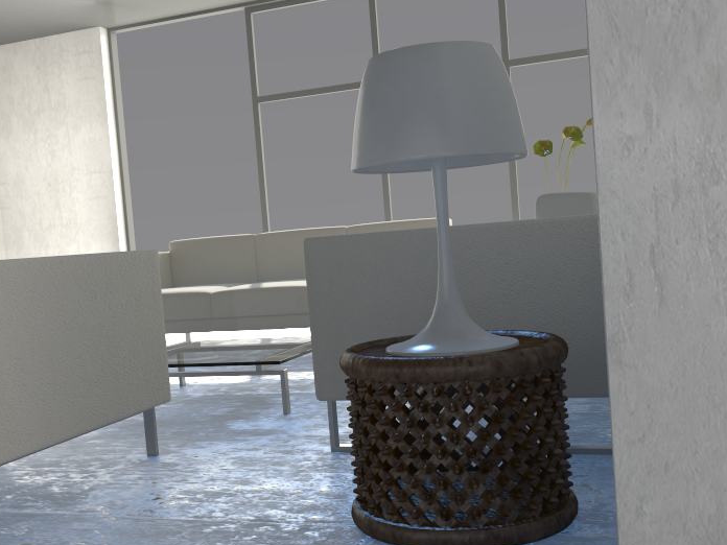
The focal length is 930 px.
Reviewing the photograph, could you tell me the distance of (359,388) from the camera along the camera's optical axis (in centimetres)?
177

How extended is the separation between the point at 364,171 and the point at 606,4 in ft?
2.81

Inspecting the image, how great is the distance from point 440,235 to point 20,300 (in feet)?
3.08

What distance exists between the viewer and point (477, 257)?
2.32 metres

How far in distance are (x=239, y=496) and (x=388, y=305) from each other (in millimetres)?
621

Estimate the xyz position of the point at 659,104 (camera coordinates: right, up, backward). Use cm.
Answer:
(35, 20, -113)

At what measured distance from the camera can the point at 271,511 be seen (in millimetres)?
2001

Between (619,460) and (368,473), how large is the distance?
27.7 inches

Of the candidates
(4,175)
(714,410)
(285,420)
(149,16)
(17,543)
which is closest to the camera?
(714,410)

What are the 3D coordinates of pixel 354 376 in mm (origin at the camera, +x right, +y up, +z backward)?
(-17, -200, -1777)

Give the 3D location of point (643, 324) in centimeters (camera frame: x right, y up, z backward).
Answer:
(34, -6, -115)

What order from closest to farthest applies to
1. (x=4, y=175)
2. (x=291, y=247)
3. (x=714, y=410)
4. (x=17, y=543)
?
(x=714, y=410)
(x=17, y=543)
(x=291, y=247)
(x=4, y=175)

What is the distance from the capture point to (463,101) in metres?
1.71

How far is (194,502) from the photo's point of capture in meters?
2.11

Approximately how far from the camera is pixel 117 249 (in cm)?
768

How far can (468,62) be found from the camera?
5.67ft

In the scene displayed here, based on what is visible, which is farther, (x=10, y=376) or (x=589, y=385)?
(x=589, y=385)

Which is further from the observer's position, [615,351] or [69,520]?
[69,520]

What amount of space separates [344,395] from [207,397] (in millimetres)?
1309

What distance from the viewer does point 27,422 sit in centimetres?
201

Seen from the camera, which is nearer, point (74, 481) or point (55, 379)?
point (55, 379)

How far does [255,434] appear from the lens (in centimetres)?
283

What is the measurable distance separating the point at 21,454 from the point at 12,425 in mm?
73
